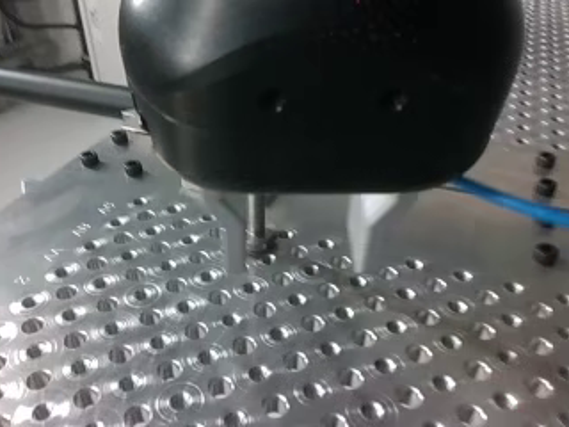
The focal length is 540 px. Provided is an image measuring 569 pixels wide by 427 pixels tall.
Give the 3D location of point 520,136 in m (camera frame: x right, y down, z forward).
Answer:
(0.144, -0.047, 0.342)

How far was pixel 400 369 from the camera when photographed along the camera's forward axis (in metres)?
0.192

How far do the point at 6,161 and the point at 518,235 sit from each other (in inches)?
68.52

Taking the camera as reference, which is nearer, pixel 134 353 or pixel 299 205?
pixel 134 353

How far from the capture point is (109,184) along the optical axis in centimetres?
29.2

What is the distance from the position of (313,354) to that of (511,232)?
123 millimetres

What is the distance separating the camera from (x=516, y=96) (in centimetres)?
39.2

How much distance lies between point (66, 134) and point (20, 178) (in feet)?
0.950

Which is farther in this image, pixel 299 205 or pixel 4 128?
pixel 4 128

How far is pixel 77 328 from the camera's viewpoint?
0.671 ft

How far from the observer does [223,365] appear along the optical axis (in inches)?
7.52

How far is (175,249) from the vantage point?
0.805 ft

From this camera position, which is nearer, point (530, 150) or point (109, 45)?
point (530, 150)

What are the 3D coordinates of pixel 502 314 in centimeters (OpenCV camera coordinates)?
(8.5, 3.9, 21.5)

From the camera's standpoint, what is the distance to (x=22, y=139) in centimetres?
179.9

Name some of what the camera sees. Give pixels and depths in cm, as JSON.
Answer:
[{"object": "thin dark pin", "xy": [258, 214], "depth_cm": 24.1}]

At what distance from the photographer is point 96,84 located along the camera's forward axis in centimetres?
47.8

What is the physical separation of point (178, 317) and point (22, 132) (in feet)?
6.140
